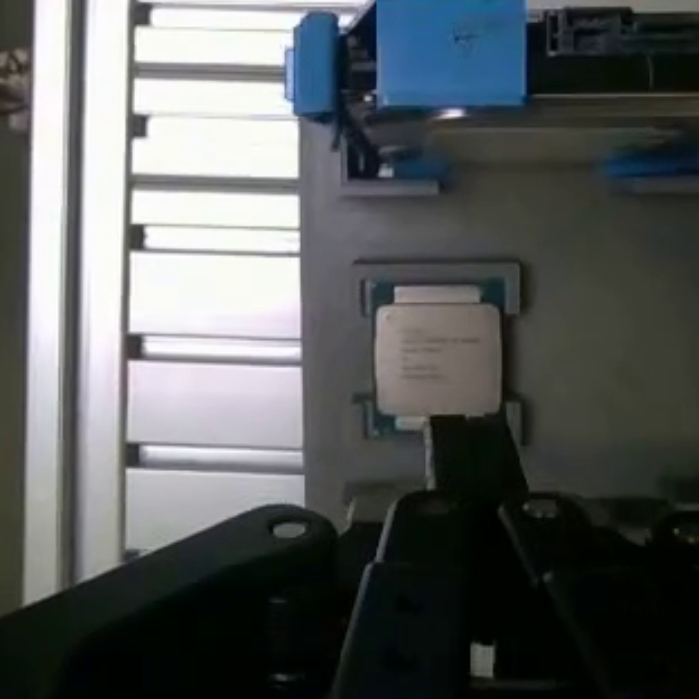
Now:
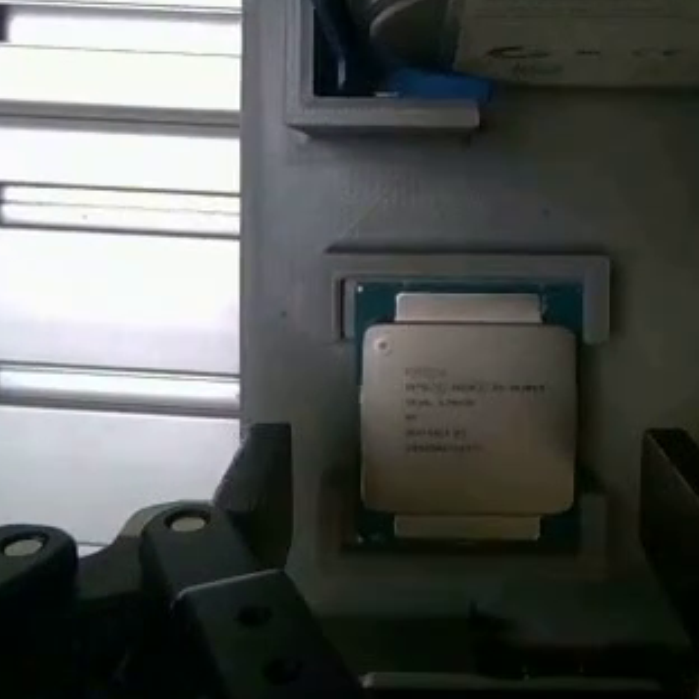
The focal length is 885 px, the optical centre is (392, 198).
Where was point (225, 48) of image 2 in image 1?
[287, 139]
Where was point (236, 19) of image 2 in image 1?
[294, 122]
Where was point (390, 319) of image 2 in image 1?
[391, 302]
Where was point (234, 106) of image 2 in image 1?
[295, 176]
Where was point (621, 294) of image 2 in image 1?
[530, 285]
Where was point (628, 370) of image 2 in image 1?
[535, 331]
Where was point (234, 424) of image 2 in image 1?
[299, 369]
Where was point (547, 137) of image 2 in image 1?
[483, 192]
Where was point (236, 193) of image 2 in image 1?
[296, 228]
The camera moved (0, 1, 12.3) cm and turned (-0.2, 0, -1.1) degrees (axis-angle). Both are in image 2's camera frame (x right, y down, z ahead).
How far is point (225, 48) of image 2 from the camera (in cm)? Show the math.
In image 1: (287, 139)
Lens distortion: small
With the camera's turn undone = (287, 139) rotated by (0.2, 0, 1.1) degrees = (288, 134)
Disparity in y = 134 - 48 = 86 px
Pixels from centre = 134 - 198 = -64 px
Depth = (focal length × move down - pixels from centre × move ahead) / disparity = (885 × 1 - (-64) × 12.3) / 86 = (885 - (-787.2)) / 86 = 1672.2 / 86 = 19.4 cm
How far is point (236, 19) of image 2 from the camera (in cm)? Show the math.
In image 1: (294, 122)
Lens distortion: small
With the camera's turn undone = (294, 122) rotated by (0.2, 0, 1.1) degrees = (295, 117)
Disparity in y = 117 - 19 = 98 px
Pixels from centre = 117 - 198 = -81 px
Depth = (focal length × move down - pixels from centre × move ahead) / disparity = (885 × 1 - (-81) × 12.3) / 98 = (885 - (-996.3)) / 98 = 1881.3 / 98 = 19.2 cm
